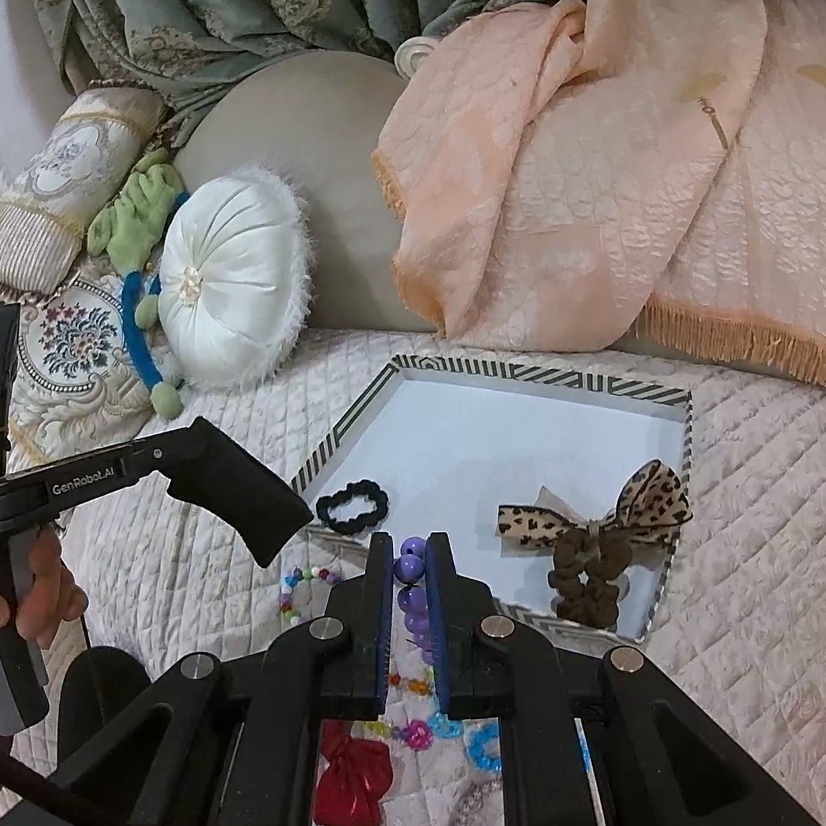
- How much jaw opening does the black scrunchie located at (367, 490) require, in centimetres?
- I'd say 6.5 cm.
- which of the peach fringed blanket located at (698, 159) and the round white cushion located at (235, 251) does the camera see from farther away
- The round white cushion is farther.
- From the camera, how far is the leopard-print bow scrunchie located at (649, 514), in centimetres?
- Approximately 24.3 cm.
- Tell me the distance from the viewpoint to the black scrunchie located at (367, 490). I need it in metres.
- It's roughly 0.389 m from the lens.
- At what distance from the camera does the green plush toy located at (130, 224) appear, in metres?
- The depth is 0.696 m.
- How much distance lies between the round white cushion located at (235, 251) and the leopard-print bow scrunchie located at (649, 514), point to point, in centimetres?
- Estimated: 60.9 cm.
